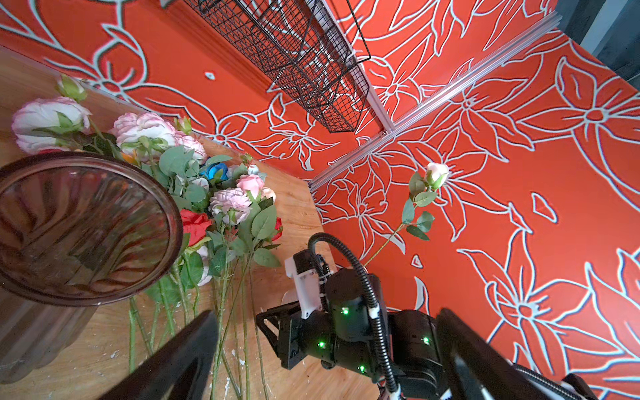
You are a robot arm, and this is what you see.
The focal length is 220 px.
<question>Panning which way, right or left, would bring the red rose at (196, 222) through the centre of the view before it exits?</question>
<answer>Left.</answer>
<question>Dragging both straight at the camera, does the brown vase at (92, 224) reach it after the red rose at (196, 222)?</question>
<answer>No.</answer>
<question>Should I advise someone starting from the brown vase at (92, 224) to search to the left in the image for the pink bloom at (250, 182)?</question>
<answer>No.</answer>
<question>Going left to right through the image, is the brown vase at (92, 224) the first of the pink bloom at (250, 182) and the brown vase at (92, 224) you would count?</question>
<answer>Yes.</answer>
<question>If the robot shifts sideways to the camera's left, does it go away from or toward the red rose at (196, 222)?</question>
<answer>Toward.</answer>
